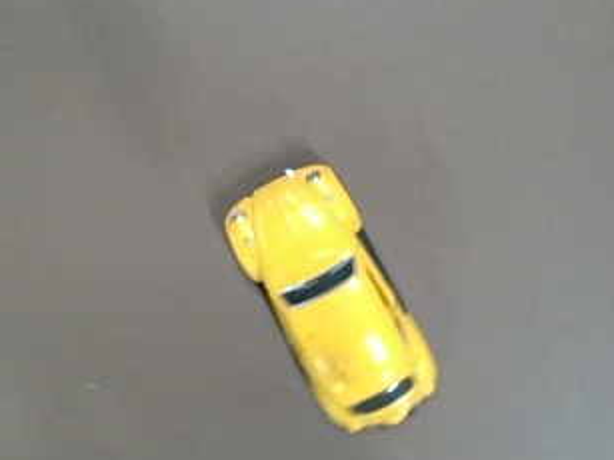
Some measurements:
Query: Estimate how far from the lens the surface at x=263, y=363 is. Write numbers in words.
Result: thirty-two centimetres
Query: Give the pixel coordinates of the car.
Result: x=331, y=293
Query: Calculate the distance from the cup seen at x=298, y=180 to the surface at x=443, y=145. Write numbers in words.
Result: not in this picture
